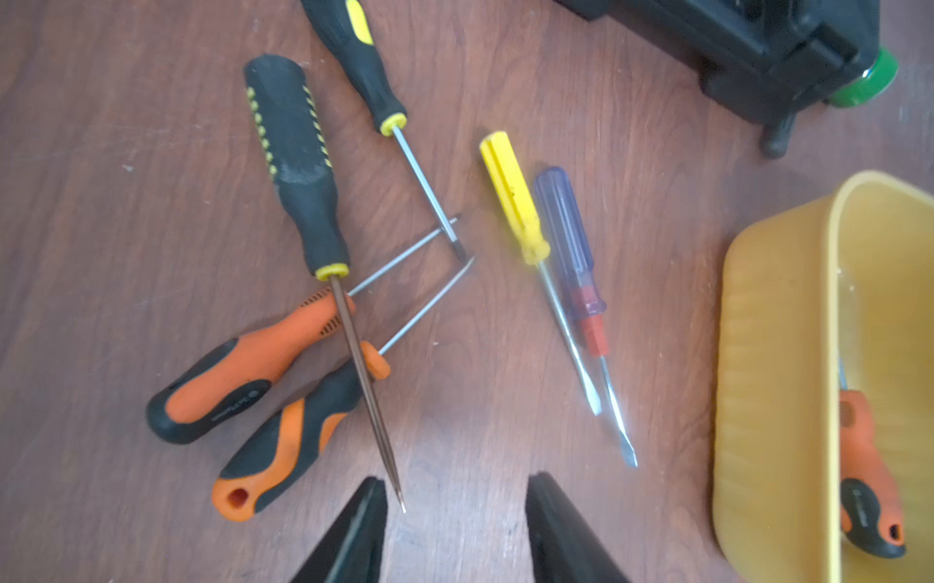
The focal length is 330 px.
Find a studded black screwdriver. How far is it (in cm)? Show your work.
Position in the image: (295, 161)
Edges: (267, 54), (393, 486)
Span in pixels = √((393 − 267)² + (486 − 54)²) = 450 px
True span ≈ 17.6 cm
Distance = focal length × true span ÷ span in pixels = 330 × 17.6 ÷ 450 = 12.9 cm
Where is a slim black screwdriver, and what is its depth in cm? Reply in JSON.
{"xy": [364, 71], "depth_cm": 15.6}
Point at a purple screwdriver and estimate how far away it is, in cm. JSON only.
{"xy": [565, 228], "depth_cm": 18.1}
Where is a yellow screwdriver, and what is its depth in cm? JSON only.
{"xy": [511, 196], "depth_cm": 17.4}
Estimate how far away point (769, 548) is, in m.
0.168
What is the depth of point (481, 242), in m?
0.183
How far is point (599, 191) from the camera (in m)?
0.209
